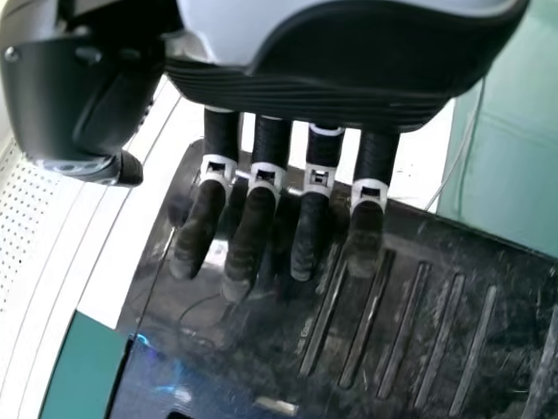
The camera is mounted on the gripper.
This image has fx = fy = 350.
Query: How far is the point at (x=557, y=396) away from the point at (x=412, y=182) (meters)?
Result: 0.461
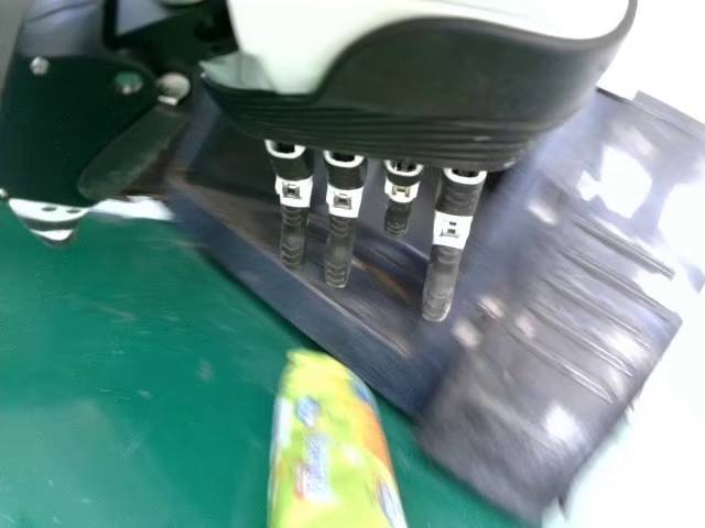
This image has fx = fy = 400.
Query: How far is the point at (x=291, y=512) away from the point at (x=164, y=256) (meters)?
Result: 0.270
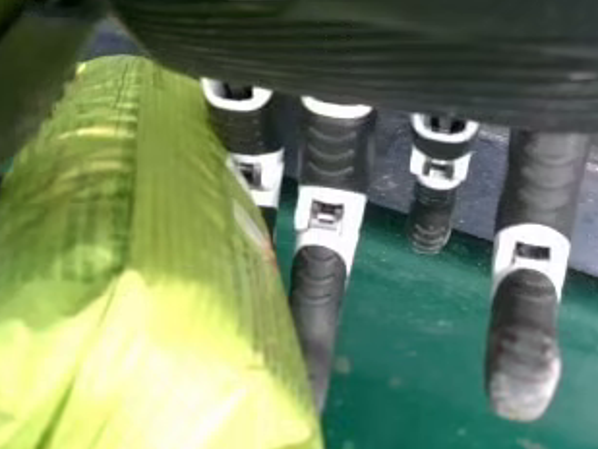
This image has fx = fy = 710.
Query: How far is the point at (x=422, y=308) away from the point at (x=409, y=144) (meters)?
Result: 0.059
